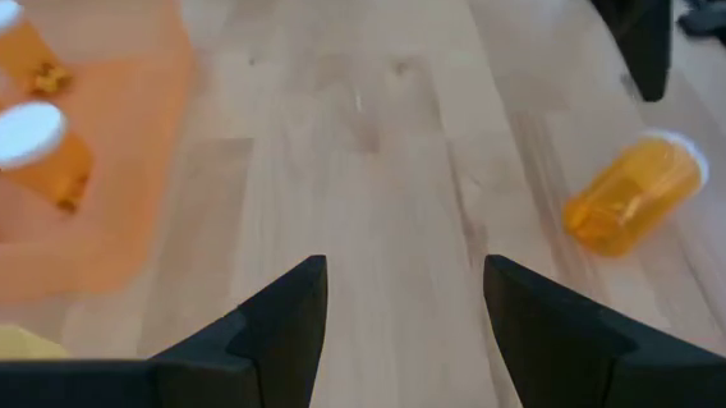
In the camera's image, would moving the round white cap at x=22, y=134 straight to the left head it toward the bottle at x=657, y=173?
No.

If the photo were rotated 90 degrees clockwise, would the bottle at x=657, y=173 appear below or above the round white cap at x=22, y=134?
Below.

